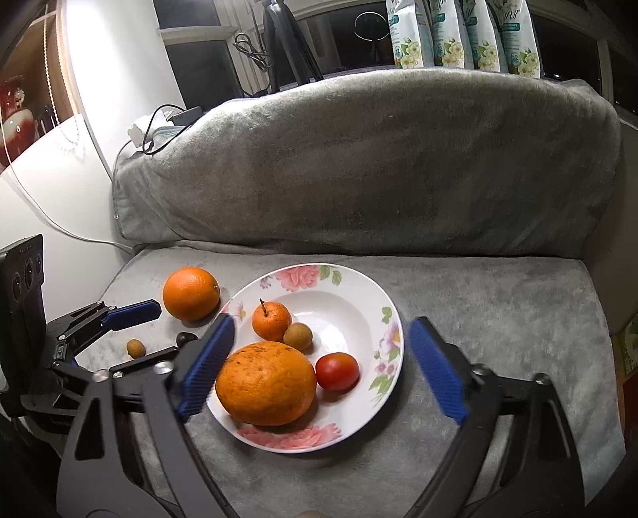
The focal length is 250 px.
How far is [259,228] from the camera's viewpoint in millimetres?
318

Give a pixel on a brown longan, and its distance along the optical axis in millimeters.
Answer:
(297, 337), 198 millimeters

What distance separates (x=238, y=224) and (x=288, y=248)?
0.078 m

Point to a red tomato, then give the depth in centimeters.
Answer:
(337, 371), 16.1 centimeters

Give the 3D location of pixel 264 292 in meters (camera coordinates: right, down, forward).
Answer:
(-0.059, 0.043, 0.250)

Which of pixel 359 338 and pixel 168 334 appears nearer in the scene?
pixel 359 338

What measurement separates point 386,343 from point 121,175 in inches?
22.40

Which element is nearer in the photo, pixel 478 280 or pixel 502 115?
pixel 502 115

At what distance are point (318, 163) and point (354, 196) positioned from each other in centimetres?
5.1

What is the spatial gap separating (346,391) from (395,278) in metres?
0.129

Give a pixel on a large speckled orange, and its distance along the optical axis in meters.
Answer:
(266,383), 0.131 meters

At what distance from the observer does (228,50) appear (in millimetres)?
721

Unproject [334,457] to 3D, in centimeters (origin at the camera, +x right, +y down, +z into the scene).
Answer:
(1.0, 15.0, 13.1)

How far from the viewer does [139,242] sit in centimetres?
47.0

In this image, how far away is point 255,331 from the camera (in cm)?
21.6

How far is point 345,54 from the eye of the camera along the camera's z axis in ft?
2.750

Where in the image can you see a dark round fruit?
[187,339]

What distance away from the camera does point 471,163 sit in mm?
185

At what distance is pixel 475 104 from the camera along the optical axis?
14.8 centimetres

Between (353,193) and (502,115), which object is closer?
(502,115)

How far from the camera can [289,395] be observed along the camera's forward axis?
0.434ft

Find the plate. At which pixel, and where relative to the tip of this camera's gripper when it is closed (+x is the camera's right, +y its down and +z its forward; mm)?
(351,279), offset (28, -11, 99)

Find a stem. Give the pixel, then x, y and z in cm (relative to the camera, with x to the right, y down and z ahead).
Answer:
(264, 308), at (-5.1, 5.2, 21.4)
